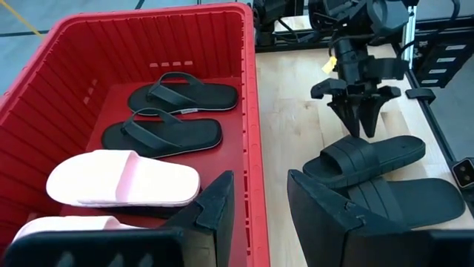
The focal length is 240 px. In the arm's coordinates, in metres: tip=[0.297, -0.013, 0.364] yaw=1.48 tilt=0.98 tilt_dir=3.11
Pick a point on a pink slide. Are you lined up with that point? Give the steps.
Pink slide: at (104, 178)
Going straight down, the gripper lands at: (265, 251)
Offset right in the picture ≈ -0.273 m
Offset up in the picture ≈ 0.137 m
Picture right, in the arm's axes = (cos(yaw), sin(yaw)) = (cos(1.48), sin(1.48)) = (0.091, 0.996)
Picture up, in the arm's axes = (-sin(yaw), cos(yaw)) = (-0.996, 0.091)
Move = offset right × picture right + offset up × picture up = -0.273 × (0.091, 0.996) + 0.137 × (-0.996, 0.091) = (-0.161, -0.259) m
Goal = tip + move = (0.297, -0.013) + (-0.161, -0.259) = (0.136, -0.272) m
Length of the move = √((-0.161)² + (-0.259)²) = 0.305 m
Lined up (within 0.02 m)? 0.305 ≥ 0.02, so no
